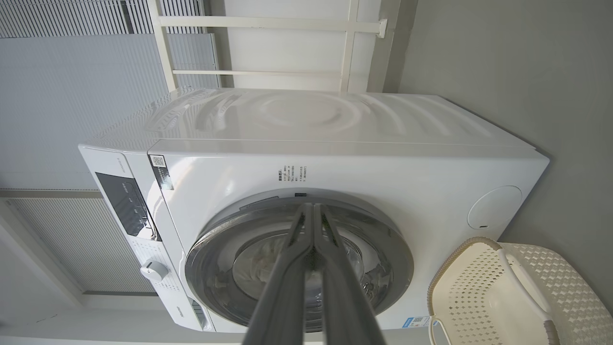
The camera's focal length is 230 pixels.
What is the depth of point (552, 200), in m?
0.390
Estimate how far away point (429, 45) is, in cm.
78.1
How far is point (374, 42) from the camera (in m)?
1.051
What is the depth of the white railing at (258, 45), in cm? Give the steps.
True size ≈ 75.8 cm
Opposite edges: (157, 45), (353, 45)
Apparent size = 353 - 157 = 196 px
Depth = focal length × true size / apparent size = 230 × 75.8 / 196 = 88.9 cm
